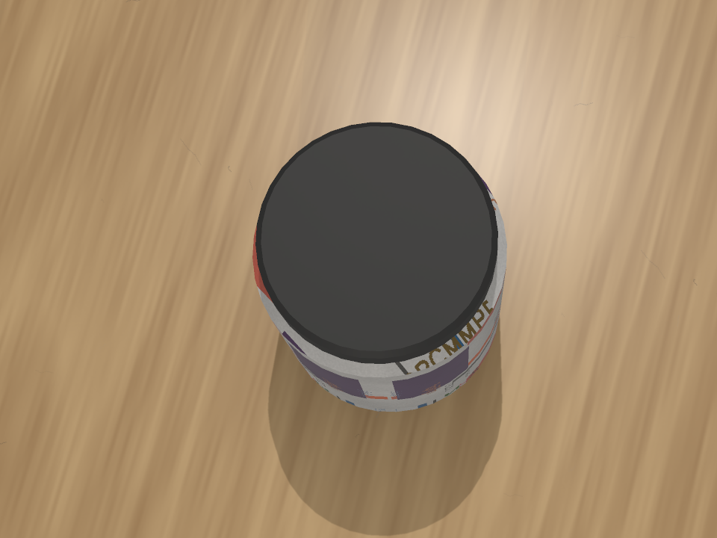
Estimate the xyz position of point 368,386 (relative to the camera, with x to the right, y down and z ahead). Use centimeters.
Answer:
(0.3, 3.9, 51.3)

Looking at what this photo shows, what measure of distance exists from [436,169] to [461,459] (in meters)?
0.142

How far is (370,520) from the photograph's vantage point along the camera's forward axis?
57.6cm

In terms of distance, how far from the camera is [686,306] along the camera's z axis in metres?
0.586

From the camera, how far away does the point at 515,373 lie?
58.5 centimetres

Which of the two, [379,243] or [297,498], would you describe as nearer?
[379,243]

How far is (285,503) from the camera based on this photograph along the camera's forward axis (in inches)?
22.83

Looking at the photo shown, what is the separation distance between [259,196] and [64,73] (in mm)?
96

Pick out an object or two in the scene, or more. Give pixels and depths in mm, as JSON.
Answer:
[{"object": "jar", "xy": [382, 264], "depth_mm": 477}]

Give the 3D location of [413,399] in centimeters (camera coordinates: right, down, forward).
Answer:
(2.0, 4.7, 55.0)

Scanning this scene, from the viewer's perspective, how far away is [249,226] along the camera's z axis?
604 millimetres

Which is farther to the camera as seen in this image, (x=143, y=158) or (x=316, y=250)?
(x=143, y=158)

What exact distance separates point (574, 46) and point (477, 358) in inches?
5.56

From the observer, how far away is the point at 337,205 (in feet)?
1.581

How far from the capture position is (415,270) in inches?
18.74

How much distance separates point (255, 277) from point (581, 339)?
149 mm

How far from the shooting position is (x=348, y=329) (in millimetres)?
473
